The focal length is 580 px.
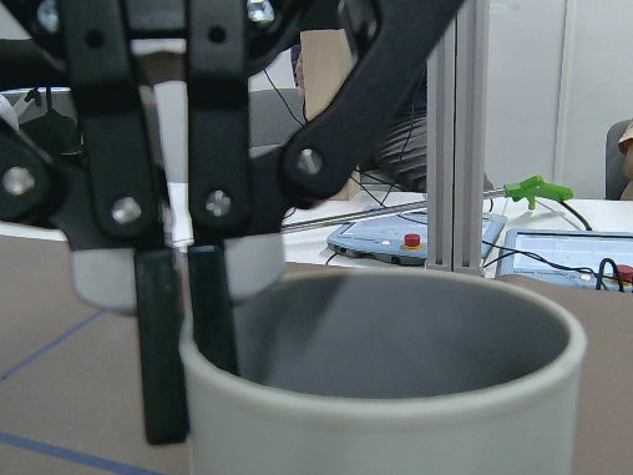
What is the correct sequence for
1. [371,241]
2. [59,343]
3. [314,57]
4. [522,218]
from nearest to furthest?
[59,343] → [371,241] → [522,218] → [314,57]

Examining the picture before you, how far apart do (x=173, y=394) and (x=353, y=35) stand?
0.091m

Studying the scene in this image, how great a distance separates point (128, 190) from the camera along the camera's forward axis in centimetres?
11.8

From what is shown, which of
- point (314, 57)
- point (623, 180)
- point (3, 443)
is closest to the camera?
point (3, 443)

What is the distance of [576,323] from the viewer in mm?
124

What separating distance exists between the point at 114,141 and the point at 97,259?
0.025m

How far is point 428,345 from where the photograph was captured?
0.522 feet

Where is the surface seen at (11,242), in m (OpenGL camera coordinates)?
(-0.508, -0.008, -0.983)

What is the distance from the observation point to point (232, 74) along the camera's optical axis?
0.117 meters

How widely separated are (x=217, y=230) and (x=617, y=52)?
2523 millimetres

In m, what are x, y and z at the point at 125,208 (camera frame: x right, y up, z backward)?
(-0.039, 0.006, -0.119)

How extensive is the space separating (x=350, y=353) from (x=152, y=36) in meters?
0.095

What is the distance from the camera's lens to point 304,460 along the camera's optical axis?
0.290 feet

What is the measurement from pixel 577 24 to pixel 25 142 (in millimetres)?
2502

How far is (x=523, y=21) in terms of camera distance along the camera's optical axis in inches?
89.37

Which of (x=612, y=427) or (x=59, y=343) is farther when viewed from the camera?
(x=59, y=343)

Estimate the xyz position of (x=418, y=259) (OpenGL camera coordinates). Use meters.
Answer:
(0.169, -0.037, -0.953)

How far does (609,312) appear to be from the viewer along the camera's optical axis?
24.00 inches

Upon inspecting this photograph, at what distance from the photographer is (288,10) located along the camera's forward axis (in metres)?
0.126

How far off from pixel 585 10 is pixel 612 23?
0.379 ft

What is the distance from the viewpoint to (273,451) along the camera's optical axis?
9.1 centimetres

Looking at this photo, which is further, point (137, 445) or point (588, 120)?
point (588, 120)

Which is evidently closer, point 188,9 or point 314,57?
point 188,9
